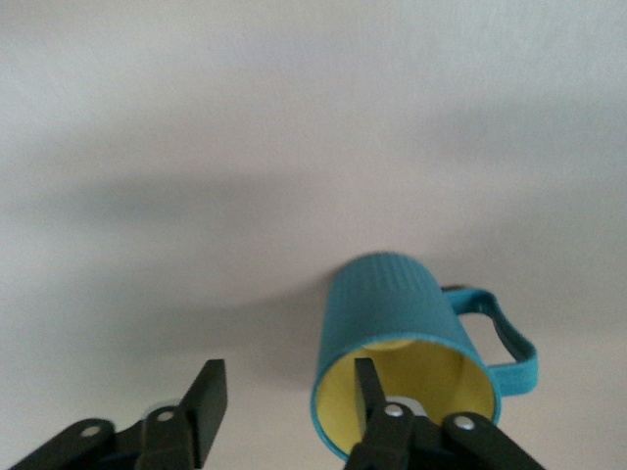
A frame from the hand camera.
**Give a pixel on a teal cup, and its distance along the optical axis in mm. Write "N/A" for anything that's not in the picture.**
(x=392, y=324), 174 millimetres

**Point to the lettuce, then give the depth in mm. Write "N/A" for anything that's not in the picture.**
N/A

